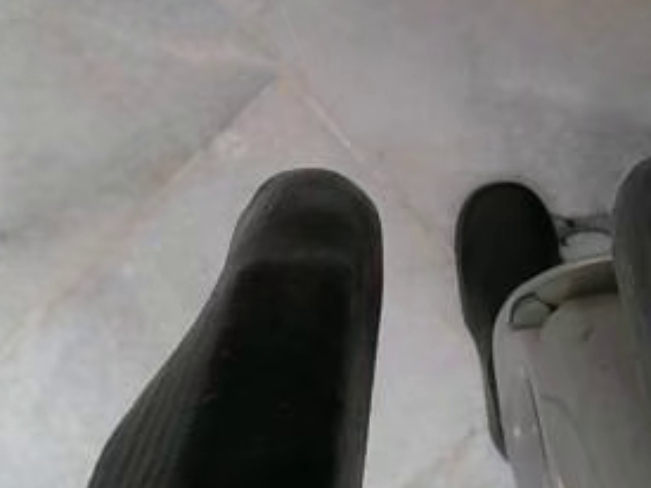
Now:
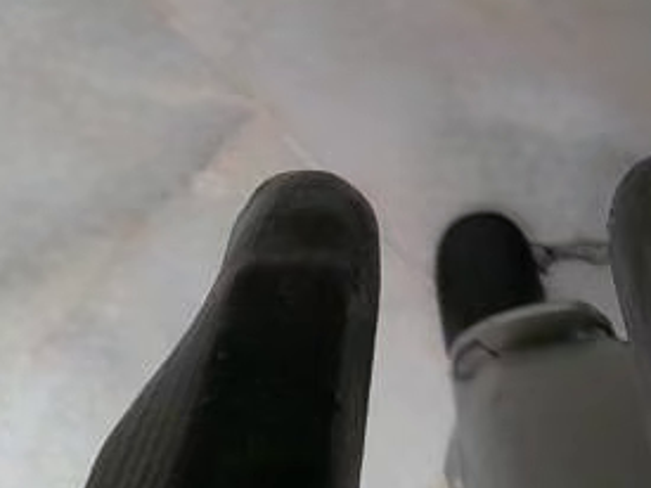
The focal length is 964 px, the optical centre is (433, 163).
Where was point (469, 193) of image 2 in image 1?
[492, 162]
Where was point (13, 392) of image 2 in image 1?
[25, 347]
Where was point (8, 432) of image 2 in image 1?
[19, 387]
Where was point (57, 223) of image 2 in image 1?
[77, 179]
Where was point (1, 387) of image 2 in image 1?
[14, 342]
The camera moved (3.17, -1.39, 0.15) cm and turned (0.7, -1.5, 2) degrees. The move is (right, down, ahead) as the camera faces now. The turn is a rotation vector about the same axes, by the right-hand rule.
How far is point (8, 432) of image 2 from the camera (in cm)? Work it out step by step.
In image 1: (19, 387)
Lens distortion: small
Without the rotation = (19, 387) rotated by (-0.7, 1.5, -2) degrees = (56, 411)
Disparity in x = 56 − 8 = 48 px
Pixels from centre = 56 − 433 = -377 px
Depth = (focal length × move right − pixels from centre × move ahead) ÷ disparity = (964 × 3.17 − (-377) × 0.15) ÷ 48 = (3055.88 − (-56.55)) ÷ 48 = 3112.43 ÷ 48 = 64.8 cm
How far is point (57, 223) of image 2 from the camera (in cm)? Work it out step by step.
In image 1: (77, 179)
Lens distortion: small
Without the rotation = (77, 179) rotated by (-0.7, 1.5, -2) degrees = (106, 202)
Disparity in x = 106 − 57 = 49 px
Pixels from centre = 106 − 433 = -327 px
Depth = (focal length × move right − pixels from centre × move ahead) ÷ disparity = (964 × 3.17 − (-327) × 0.15) ÷ 49 = (3055.88 − (-49.05)) ÷ 49 = 3104.93 ÷ 49 = 63.4 cm
